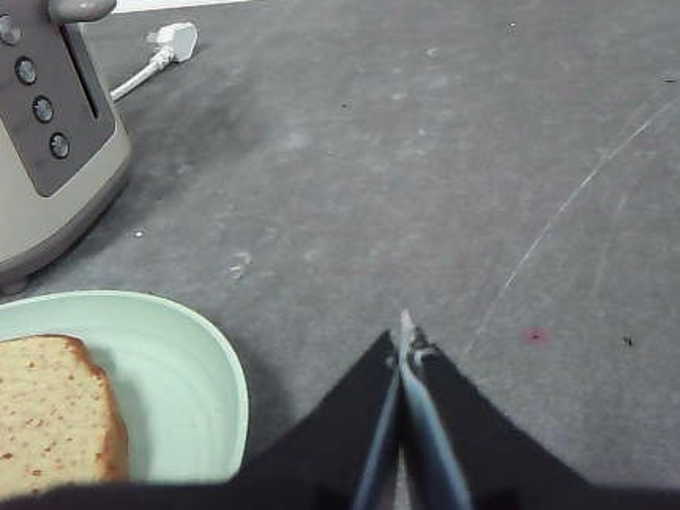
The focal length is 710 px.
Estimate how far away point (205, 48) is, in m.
0.676
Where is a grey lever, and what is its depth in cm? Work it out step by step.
Position in the image: (70, 7)
Endpoints: (47, 8), (115, 1)
Span in the image = sqrt((115 - 47)**2 + (8 - 1)**2) = 68 px
Actual span ~ 3.4 cm
Distance from the camera = focal length * actual span / span in the image = 710 * 3.4 / 68 = 35.5 cm
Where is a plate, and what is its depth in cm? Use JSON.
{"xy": [172, 367], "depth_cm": 30.2}
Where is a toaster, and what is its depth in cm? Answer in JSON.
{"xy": [7, 149], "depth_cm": 34.2}
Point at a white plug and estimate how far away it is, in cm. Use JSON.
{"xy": [175, 38], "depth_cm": 64.6}
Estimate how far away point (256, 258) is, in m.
0.376
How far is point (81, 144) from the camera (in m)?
0.394
